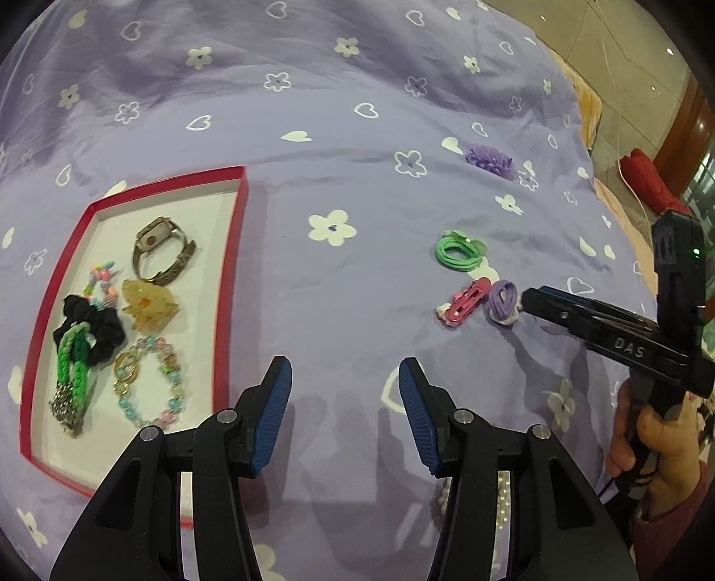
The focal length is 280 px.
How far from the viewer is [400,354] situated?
18.3cm

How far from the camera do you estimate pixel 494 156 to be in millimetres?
322

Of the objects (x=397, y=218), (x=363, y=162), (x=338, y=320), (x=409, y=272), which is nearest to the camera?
(x=338, y=320)

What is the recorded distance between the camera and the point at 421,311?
205 mm

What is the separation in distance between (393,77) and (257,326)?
1.545 feet

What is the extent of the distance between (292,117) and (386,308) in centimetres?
29.2

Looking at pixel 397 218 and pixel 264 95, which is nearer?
pixel 397 218

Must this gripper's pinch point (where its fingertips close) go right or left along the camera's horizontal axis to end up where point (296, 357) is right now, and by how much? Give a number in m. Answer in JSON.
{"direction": "left", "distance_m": 0.031}

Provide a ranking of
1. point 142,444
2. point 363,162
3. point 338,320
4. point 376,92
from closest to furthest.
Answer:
point 142,444, point 338,320, point 363,162, point 376,92

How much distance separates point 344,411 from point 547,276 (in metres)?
0.26

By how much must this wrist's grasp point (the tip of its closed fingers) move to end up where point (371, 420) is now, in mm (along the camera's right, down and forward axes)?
(16, 43, 25)

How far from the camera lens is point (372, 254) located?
22.9 centimetres

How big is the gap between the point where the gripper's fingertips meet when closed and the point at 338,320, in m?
0.06

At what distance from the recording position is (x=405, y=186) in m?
0.28

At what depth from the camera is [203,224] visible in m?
0.23

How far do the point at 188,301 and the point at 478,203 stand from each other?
0.32 metres

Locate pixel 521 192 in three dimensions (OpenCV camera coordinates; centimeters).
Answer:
(25.3, -14.5, 31.8)

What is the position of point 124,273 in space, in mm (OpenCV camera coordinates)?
(-202, -18, 193)

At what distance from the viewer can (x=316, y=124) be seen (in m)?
0.32

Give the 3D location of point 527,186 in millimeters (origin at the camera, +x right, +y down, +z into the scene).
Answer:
(304, -179, 362)

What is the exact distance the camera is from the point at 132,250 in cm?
20.7

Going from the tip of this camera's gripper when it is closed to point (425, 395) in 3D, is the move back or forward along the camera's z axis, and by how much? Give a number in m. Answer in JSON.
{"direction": "back", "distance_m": 0.044}

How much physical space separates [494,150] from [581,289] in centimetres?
24.2

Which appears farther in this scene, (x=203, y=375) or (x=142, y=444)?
(x=203, y=375)

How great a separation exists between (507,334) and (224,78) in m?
0.50

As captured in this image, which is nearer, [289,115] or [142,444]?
[142,444]

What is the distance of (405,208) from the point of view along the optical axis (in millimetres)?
263
